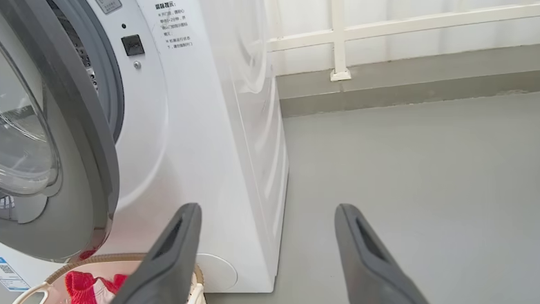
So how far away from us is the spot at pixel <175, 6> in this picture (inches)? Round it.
Approx. 14 in.
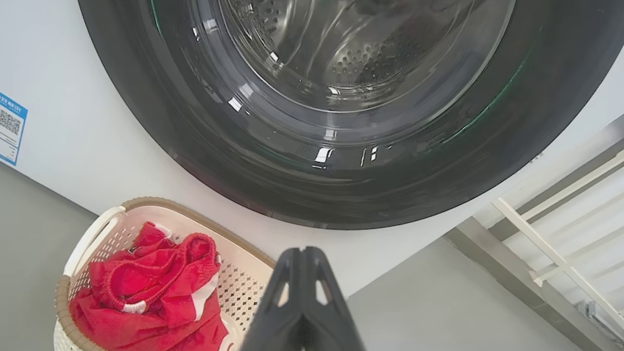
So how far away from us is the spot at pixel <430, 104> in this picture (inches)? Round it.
Approx. 15 in.
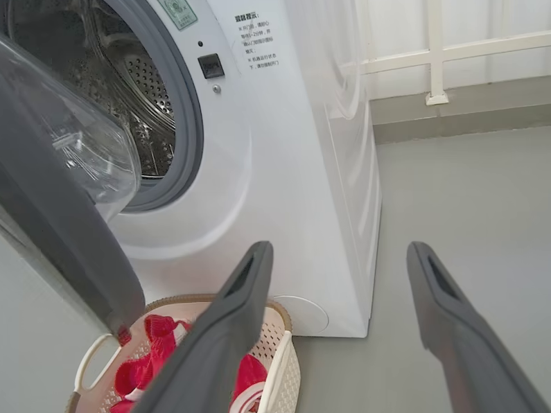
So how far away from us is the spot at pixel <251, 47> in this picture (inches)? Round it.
Approx. 12 in.
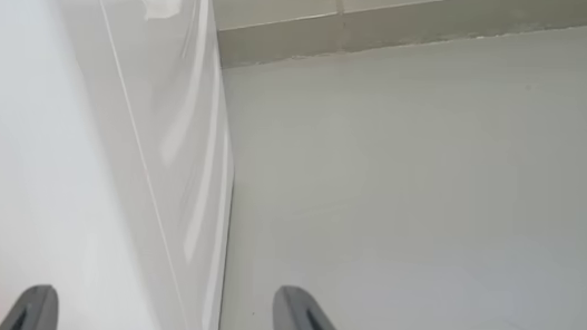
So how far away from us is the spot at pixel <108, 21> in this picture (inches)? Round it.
Approx. 10 in.
